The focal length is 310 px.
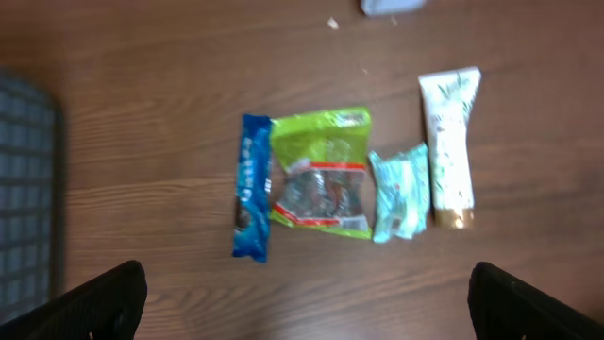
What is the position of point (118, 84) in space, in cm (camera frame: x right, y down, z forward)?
(-27.8, -13.0, 45.9)

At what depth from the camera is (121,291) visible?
8.3 centimetres

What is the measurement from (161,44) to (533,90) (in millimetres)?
555

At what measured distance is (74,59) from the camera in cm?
46.3

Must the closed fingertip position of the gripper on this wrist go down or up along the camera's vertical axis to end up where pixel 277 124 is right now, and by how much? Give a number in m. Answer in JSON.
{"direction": "up", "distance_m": 0.099}

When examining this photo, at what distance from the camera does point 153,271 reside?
442 millimetres

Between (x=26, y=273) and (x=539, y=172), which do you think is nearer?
(x=26, y=273)

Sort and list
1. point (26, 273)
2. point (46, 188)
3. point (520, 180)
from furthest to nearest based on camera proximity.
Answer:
point (520, 180) > point (46, 188) > point (26, 273)

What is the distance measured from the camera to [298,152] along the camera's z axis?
407 mm

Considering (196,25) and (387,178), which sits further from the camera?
(196,25)

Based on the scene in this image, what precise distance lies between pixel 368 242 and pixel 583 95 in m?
0.38

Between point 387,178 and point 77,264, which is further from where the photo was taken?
point 77,264

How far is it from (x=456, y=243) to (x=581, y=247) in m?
0.18

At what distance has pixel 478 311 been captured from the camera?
0.277ft

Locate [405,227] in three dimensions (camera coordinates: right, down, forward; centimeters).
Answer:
(13.7, 7.5, 40.9)

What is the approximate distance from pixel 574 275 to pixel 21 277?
2.377ft

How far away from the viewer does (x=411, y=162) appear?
40.5 cm

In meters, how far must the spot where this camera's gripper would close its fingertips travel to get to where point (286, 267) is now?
0.36

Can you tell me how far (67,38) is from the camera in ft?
1.52

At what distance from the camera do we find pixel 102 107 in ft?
1.50

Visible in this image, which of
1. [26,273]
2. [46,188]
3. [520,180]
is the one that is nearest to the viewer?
[26,273]

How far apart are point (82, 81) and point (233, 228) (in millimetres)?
320

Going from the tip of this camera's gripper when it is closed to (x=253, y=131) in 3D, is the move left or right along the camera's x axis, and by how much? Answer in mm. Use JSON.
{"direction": "left", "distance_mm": 65}

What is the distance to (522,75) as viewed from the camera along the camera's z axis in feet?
1.46

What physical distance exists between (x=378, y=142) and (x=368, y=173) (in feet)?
0.16

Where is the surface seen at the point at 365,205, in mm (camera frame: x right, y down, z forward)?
(90, 49, 440)

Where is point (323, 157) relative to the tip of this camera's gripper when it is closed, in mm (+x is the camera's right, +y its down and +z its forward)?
(28, -52, 310)
